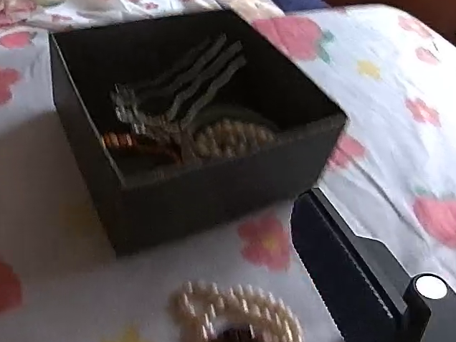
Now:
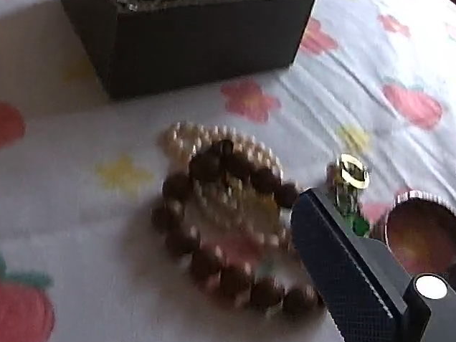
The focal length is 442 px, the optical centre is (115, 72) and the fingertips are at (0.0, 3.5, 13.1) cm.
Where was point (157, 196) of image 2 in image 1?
out of view
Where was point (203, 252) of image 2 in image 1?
out of view
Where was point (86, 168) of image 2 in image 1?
out of view
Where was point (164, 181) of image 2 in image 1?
out of view
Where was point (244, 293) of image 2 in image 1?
out of view
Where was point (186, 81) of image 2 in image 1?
[199, 225]
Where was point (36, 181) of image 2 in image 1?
out of view
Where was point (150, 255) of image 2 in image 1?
out of view
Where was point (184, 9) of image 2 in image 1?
[197, 171]
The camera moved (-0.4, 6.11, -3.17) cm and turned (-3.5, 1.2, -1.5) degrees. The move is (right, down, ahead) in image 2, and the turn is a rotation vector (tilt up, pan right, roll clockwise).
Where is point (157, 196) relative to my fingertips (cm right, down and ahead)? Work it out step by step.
Same point in image 1: out of view, so can't triangulate
Depth: about 19.0 cm
Right of the camera: about 1.9 cm
Down from the camera: about 5.5 cm
Offset = (right, down, depth) - fingertips = (1.9, 5.5, 19.0) - (0.0, 3.5, 13.1) = (1.9, 2.0, 5.9) cm
Would closing now pinch that exact spot? no
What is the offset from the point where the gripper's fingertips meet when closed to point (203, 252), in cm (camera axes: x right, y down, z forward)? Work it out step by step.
Same point in image 1: out of view, so can't triangulate
Depth: about 15.9 cm
Right of the camera: about 3.4 cm
Down from the camera: about 7.0 cm
Offset = (right, down, depth) - fingertips = (3.4, 7.0, 15.9) - (0.0, 3.5, 13.1) = (3.4, 3.5, 2.8) cm
Would closing now pinch that exact spot? no
